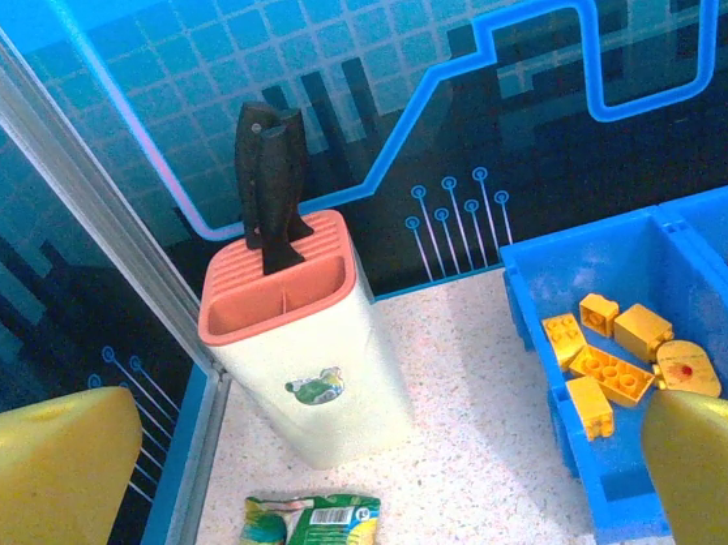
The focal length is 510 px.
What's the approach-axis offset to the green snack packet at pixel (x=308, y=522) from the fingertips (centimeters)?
20.2 centimeters
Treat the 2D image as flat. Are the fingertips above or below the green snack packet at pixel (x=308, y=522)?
above
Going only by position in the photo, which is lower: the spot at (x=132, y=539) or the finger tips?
the spot at (x=132, y=539)
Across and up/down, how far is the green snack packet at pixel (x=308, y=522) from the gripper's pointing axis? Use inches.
2.6 inches left, 13.5 inches down
